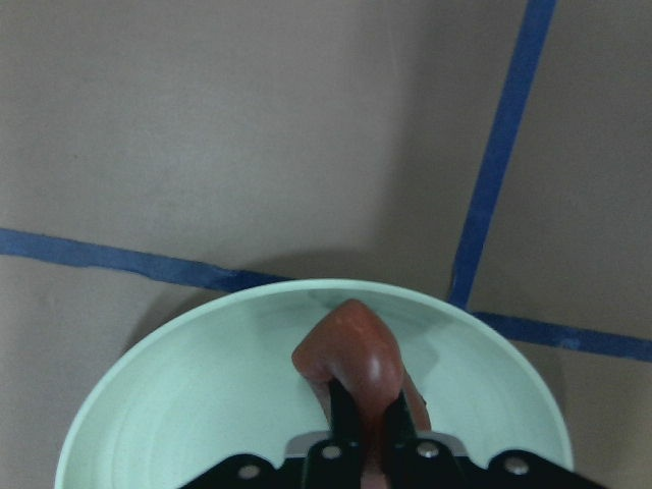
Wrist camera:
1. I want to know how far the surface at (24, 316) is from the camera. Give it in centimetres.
Approximately 18.0 cm.
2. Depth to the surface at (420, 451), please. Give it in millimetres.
About 113 mm.
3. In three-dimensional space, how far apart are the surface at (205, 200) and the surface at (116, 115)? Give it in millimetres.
Roughly 41 mm in a straight line.
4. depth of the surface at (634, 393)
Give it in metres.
That's 0.205 m.
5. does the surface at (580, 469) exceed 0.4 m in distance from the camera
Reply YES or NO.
NO
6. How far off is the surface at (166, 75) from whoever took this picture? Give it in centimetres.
About 16.0 cm from the camera.
